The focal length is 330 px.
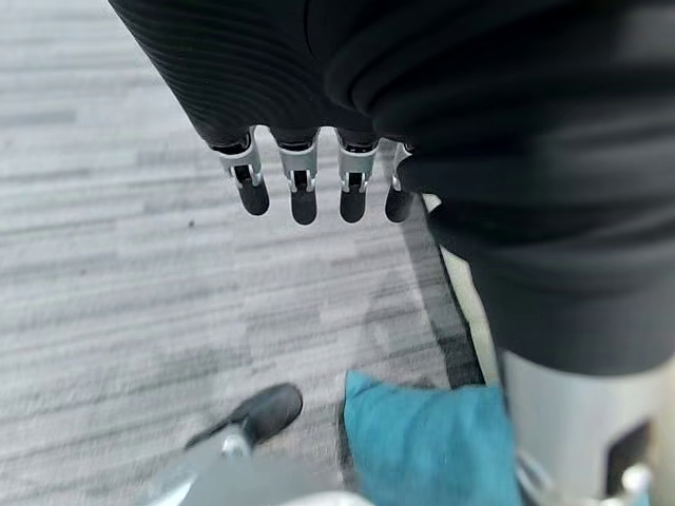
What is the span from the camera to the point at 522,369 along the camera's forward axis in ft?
0.209

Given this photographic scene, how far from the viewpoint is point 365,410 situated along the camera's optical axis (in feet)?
1.650

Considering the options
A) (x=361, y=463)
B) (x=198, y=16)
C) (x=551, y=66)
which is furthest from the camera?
(x=361, y=463)

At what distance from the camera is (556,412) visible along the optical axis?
0.060 metres

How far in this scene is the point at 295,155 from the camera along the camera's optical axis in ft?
0.508

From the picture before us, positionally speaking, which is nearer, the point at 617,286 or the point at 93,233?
the point at 617,286

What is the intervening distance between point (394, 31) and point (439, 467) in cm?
38.1

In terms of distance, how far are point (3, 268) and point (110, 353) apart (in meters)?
0.230

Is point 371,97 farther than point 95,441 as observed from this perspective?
No

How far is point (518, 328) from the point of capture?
2.40 inches

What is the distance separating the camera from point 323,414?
56.1 cm

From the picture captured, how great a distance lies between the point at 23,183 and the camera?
1.918ft

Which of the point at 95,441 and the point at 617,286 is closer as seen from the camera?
the point at 617,286

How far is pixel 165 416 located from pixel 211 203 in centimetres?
37.5

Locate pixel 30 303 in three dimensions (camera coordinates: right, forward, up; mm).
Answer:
(-507, 531, -50)

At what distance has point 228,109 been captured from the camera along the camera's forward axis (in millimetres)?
95

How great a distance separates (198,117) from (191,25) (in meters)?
0.038

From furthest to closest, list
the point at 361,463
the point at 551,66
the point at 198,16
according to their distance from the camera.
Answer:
the point at 361,463
the point at 198,16
the point at 551,66

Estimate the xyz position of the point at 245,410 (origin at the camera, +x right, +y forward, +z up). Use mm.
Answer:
(-159, 529, -222)

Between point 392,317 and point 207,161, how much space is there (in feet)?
1.556

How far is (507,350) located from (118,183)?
73.1 centimetres

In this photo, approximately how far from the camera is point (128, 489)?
0.485 m

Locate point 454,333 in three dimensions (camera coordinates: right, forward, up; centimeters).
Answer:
(21.2, 64.3, -12.0)
